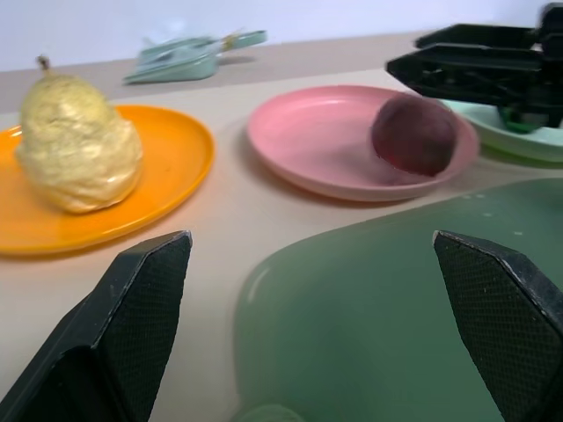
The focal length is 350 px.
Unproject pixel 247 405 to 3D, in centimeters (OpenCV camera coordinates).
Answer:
(-1.3, 7.8, 13.9)

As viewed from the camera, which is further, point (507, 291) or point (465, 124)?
point (465, 124)

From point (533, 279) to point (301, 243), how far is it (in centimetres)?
15.1

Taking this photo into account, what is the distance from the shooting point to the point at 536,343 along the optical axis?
0.203ft

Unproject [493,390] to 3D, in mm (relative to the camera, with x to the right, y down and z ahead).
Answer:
(46, 39, 75)

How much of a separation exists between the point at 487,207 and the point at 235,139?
218 mm

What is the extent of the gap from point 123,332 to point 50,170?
0.186m

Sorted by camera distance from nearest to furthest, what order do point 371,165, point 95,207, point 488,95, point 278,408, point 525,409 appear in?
point 525,409 < point 278,408 < point 488,95 < point 95,207 < point 371,165

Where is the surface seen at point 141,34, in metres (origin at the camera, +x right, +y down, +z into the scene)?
(-0.221, -0.282, 0.547)

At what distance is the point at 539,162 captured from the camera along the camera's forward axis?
29.5 centimetres

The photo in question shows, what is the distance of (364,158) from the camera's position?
29.5 cm

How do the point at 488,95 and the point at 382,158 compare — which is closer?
the point at 488,95

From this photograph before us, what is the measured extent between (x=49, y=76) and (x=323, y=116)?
0.776 feet

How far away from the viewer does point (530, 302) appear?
6.3 cm

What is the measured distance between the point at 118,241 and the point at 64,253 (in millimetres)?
31

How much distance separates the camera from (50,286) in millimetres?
192

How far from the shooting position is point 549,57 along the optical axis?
0.554ft

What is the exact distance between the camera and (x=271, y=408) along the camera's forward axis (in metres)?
0.138

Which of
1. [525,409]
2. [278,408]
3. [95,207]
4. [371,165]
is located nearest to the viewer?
[525,409]

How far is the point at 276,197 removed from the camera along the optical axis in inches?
10.10

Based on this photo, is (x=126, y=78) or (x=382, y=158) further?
(x=126, y=78)

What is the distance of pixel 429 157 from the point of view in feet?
0.815

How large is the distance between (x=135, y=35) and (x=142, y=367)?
0.604 metres
